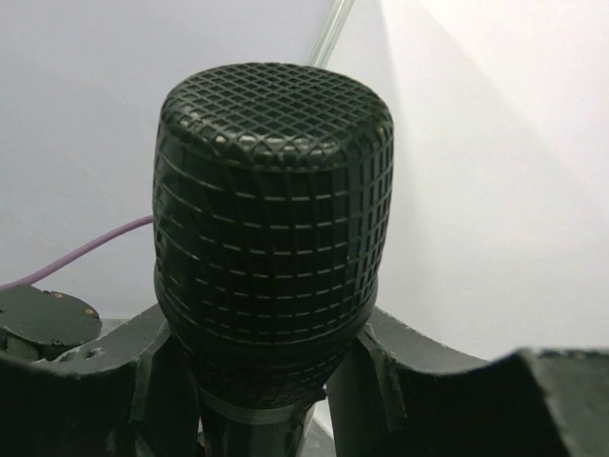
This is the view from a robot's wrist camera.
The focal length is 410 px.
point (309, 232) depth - 6.1 cm
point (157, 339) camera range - 8.1 cm
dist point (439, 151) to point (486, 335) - 30.9 cm
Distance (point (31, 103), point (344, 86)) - 70.2 cm
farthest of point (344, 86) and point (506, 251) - point (506, 251)
